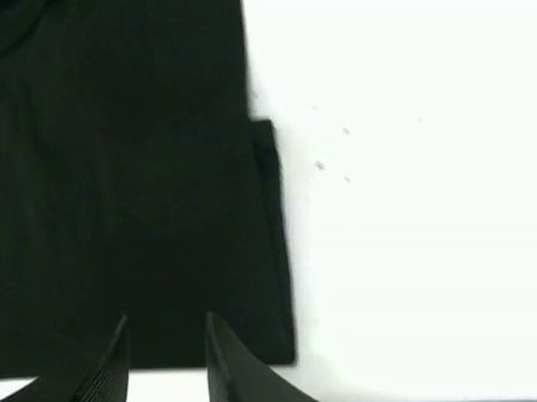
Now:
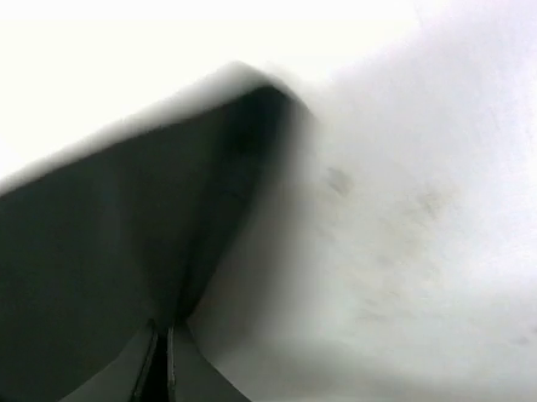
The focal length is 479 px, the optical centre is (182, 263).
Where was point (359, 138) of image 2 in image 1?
[300, 364]
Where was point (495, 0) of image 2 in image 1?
[385, 293]
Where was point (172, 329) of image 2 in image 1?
on the gripper
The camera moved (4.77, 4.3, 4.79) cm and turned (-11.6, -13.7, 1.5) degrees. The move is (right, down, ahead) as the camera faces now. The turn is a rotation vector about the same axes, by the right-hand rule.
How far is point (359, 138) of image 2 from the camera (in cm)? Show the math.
In image 1: (300, 364)
Lens distortion: small
Corrected for the turn = (300, 364) rotated by (11.6, 13.7, -1.5) degrees = (429, 265)
Parallax in y = 265 - 138 = 127 px
Pixels from centre = 265 - 263 = 2 px
Depth = (focal length * move down - pixels from centre * move ahead) / parallax = (479 * 4.3 - 2 * 4.79) / 127 = (2059.7 - 9.58) / 127 = 2050.12 / 127 = 16.1 cm
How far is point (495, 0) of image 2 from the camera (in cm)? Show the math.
In image 1: (385, 293)
Lens distortion: small
Corrected for the turn = (385, 293) rotated by (11.6, 13.7, -1.5) degrees = (541, 184)
Parallax in y = 184 - 0 = 184 px
Pixels from centre = 184 - 263 = -79 px
Depth = (focal length * move down - pixels from centre * move ahead) / parallax = (479 * 4.3 - (-79) * 4.79) / 184 = (2059.7 - (-378.41)) / 184 = 2438.11 / 184 = 13.3 cm
